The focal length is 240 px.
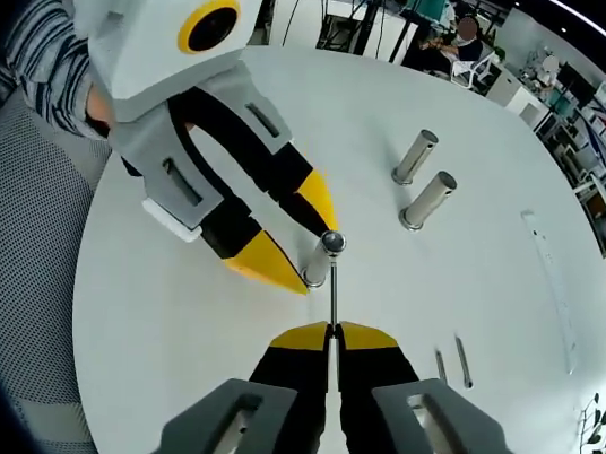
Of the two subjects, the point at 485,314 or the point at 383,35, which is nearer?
the point at 485,314

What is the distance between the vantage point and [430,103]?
0.369 m

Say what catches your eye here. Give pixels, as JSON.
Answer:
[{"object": "thin cotter pin", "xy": [331, 293]}]

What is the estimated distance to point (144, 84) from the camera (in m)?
0.061

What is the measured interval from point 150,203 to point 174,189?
1.3 cm

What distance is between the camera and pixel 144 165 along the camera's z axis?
0.281 feet

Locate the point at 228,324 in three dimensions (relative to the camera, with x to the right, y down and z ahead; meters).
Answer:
(-0.052, 0.068, 0.150)

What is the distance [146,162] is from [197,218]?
35 mm

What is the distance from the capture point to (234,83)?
0.112m

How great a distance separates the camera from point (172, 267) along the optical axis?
0.163 meters

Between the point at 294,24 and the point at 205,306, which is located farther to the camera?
the point at 294,24

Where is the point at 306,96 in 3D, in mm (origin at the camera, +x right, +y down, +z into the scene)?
(3, -182, 299)

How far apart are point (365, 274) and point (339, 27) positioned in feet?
8.419

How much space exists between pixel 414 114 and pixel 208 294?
1.245 feet

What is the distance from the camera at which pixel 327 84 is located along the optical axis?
0.327 metres

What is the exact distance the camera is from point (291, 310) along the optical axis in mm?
162

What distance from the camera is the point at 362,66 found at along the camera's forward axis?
15.68 inches

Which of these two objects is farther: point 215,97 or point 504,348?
point 504,348
